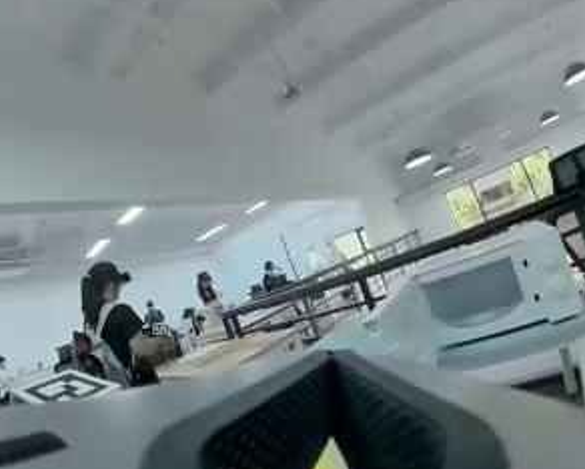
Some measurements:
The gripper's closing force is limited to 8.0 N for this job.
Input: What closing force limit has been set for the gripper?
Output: The gripper's closing force is limited to 8.0 N.
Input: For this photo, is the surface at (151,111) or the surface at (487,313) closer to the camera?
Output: The surface at (487,313), I think.
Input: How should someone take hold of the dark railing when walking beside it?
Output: With a light, steady grip.
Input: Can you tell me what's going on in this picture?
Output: It's a tilted view of a bright, open workspace with a white appliance and a dark railing on the right, and several people in the background, including one in a dark cap and black top.
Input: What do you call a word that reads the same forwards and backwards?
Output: A palindrome.
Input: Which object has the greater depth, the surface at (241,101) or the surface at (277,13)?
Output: The farther one is the surface at (241,101).
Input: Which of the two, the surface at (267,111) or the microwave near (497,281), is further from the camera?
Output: That's the surface at (267,111).
